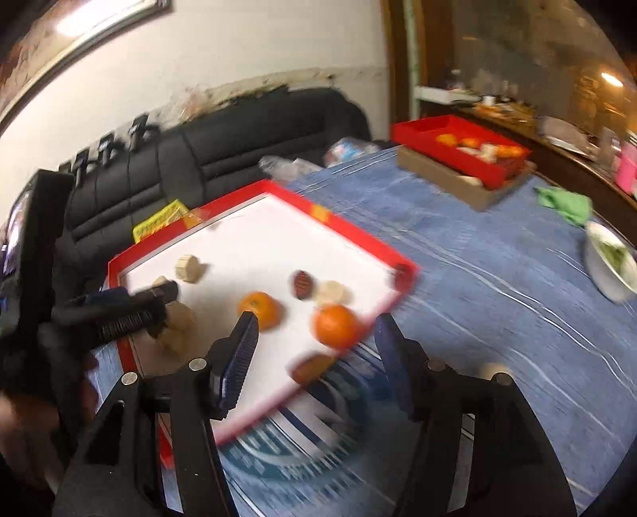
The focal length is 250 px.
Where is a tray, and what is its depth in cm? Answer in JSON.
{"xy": [257, 234], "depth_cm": 29.6}
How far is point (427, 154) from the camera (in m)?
0.373
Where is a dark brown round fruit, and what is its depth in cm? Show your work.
Position in the image: (301, 280)
Edge pixels: (303, 271), (303, 299)
Span in the image = 299 - 271 = 28 px
Physical span ≈ 2.6 cm
Distance = focal length × physical span / span in the image = 250 × 2.6 / 28 = 23.2 cm
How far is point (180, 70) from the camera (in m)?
0.795
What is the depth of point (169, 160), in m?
0.878
